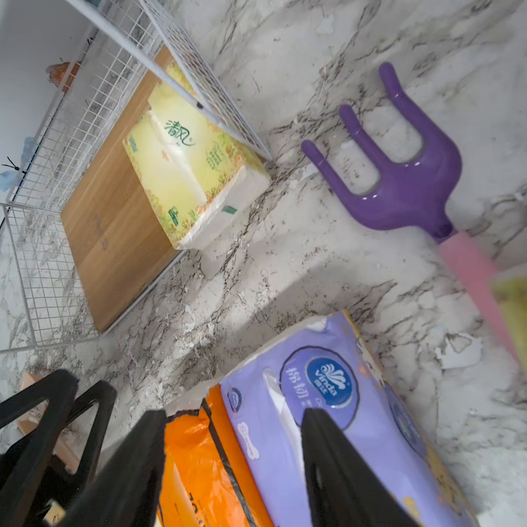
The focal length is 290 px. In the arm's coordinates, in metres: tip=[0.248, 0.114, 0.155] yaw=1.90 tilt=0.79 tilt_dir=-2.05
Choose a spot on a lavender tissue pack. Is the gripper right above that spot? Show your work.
Lavender tissue pack: at (315, 368)
Where the gripper would land: (317, 368)
Error right in the image: about 0.000 m
Error up in the image: about -0.001 m
Image right, in the arm's axes = (cos(yaw), sin(yaw)) = (cos(1.90), sin(1.90)) = (-0.323, 0.946)
Image up, in the arm's axes = (-sin(yaw), cos(yaw)) = (-0.946, -0.323)
Move = error right * image right + error up * image up = 0.000 * (-0.323, 0.946) + (-0.001) * (-0.946, -0.323) = (0.001, 0.000) m
Target = tip + move = (0.248, 0.114) + (0.001, 0.000) = (0.249, 0.114) m
Length of the move = sqrt(0.001^2 + 0.000^2) = 0.001 m
Lined up (within 0.02 m)? 0.001 < 0.02, so yes
